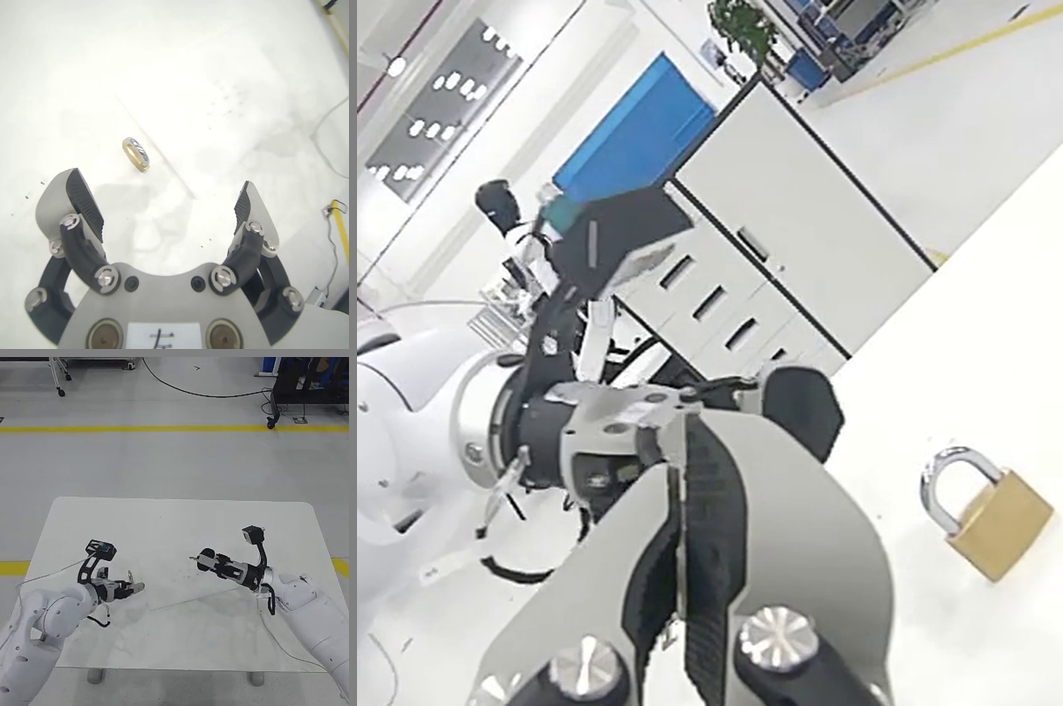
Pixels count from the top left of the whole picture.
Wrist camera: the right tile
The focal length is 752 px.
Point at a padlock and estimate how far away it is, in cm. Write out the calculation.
Location: (997, 522)
Edges: (946, 541), (1009, 472)
Apparent size = √((1009 - 946)² + (541 - 472)²) = 93 px
True size ≈ 4.1 cm
Depth = focal length × true size / apparent size = 752 × 4.1 / 93 = 33.2 cm
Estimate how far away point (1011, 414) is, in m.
0.416
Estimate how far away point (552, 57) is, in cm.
547.9
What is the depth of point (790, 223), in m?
1.905
